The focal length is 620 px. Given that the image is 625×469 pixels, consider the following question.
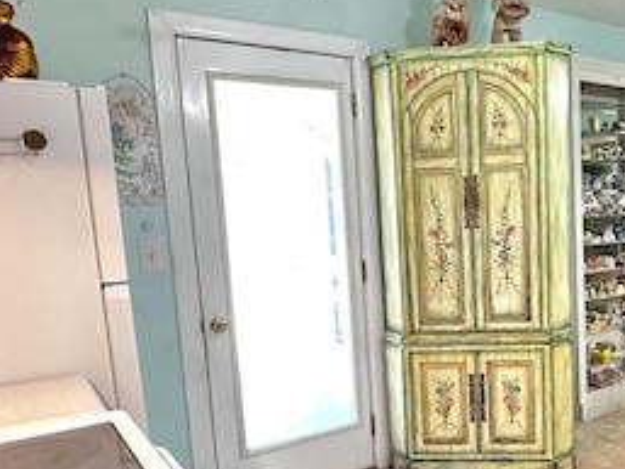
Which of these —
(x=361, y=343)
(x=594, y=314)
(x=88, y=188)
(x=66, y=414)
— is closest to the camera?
(x=66, y=414)

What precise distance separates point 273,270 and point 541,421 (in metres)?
1.41

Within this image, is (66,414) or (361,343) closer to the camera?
(66,414)

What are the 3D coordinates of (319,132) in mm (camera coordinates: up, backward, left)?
(451, -2977, -74)

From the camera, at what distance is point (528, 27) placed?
3.44 metres

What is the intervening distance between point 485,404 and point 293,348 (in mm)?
932

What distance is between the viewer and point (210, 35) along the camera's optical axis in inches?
108

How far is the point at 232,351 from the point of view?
2.83 metres

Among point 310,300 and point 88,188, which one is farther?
point 310,300

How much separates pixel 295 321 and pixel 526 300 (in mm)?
1071

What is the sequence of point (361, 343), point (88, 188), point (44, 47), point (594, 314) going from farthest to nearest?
point (594, 314) → point (361, 343) → point (44, 47) → point (88, 188)

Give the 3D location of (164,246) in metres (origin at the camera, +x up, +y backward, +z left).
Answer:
(-0.07, -2.70, 0.53)

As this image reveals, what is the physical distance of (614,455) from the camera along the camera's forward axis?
2.85m

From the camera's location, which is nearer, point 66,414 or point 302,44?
point 66,414

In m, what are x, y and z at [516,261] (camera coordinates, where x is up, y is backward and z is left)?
(-0.12, -2.71, -0.94)

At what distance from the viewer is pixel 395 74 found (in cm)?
286

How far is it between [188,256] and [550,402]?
5.56ft

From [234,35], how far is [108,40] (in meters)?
0.45

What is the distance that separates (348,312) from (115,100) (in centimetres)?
127

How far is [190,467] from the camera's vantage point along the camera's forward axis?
8.92 feet

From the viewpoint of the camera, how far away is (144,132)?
2.68 metres

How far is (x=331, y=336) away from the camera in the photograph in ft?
9.93

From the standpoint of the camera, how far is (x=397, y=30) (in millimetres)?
3088
